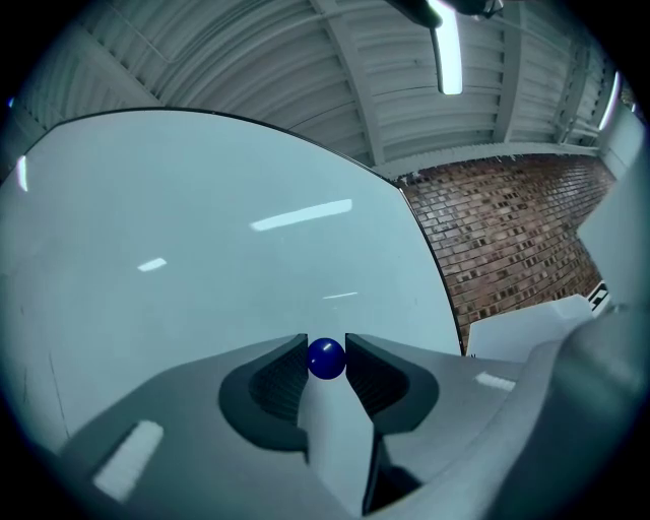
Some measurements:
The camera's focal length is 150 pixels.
<question>How far into the scene is the spot at (x=263, y=236), counting from the camera, in m? Just the number.</question>
<answer>0.147</answer>
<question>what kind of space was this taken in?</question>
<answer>It's an indoor space with a ribbed, beamed ceiling and a brick wall.</answer>
<question>Depth to the whiteboard at (x=204, y=253), please. (in m) Just the number.</question>
<answer>0.111</answer>
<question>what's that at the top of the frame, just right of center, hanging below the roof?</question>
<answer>It's a long, lit light fixture.</answer>
<question>Distance, the whiteboard at (x=204, y=253) to the spot at (x=263, y=236), in m? Just the number.</question>
<answer>0.057</answer>
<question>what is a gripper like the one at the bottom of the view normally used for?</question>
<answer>grasping and holding objects</answer>
<question>depth of the spot at (x=353, y=143)
(in m) Just the number.</question>
<answer>1.292</answer>
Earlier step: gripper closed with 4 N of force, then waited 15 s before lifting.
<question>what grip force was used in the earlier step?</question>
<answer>The gripper closed with 4 N of force.</answer>
